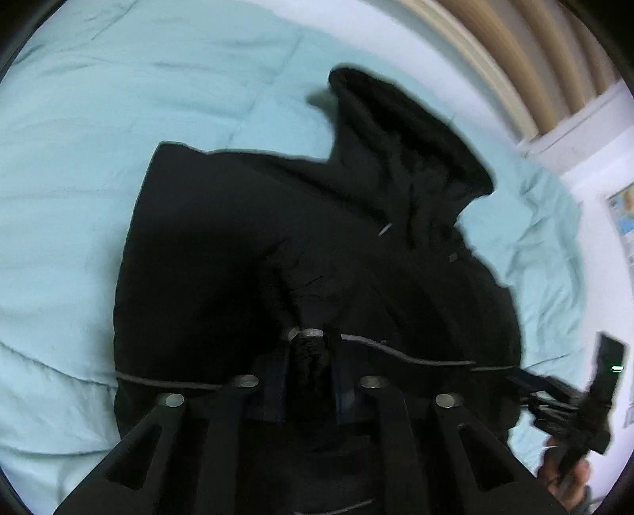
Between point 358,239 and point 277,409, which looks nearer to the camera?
point 277,409

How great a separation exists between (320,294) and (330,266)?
24mm

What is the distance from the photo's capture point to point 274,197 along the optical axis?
17.0 centimetres

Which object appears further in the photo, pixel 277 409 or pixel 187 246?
pixel 187 246

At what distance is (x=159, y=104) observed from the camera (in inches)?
5.82

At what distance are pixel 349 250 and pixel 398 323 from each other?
0.078 metres

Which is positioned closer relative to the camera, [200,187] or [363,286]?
[200,187]

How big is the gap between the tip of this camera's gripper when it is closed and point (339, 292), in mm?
59

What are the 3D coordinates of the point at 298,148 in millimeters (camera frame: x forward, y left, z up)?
(215, 16, 117)

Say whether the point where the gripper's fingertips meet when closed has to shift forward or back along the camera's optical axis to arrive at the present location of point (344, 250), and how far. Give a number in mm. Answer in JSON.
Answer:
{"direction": "forward", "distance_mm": 63}

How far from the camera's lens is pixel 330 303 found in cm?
17.7

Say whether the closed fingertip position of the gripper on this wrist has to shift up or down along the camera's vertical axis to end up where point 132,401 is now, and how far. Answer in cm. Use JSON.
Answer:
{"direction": "down", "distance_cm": 3.5}

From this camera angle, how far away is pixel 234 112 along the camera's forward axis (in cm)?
19.1

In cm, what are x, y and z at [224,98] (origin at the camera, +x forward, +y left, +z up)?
(18.9, 9.2, 17.2)

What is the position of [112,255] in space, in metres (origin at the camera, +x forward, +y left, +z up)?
(0.109, 0.121, 0.009)

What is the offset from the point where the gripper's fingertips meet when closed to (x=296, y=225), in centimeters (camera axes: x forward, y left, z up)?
(4.4, 1.4, 6.7)

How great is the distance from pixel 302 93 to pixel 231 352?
309 millimetres

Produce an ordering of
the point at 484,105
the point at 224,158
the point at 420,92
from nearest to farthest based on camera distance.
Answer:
1. the point at 224,158
2. the point at 420,92
3. the point at 484,105

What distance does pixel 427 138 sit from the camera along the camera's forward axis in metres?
0.280

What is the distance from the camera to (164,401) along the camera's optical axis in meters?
0.061

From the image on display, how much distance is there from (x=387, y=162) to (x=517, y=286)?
414 millimetres

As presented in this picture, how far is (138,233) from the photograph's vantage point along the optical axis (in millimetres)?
118

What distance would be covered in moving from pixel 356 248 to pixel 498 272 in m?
0.371

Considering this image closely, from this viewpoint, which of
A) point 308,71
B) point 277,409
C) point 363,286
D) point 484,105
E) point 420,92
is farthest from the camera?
point 484,105

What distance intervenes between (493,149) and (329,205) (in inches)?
24.15

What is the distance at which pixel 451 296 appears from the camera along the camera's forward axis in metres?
0.234

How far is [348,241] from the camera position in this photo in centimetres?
19.6
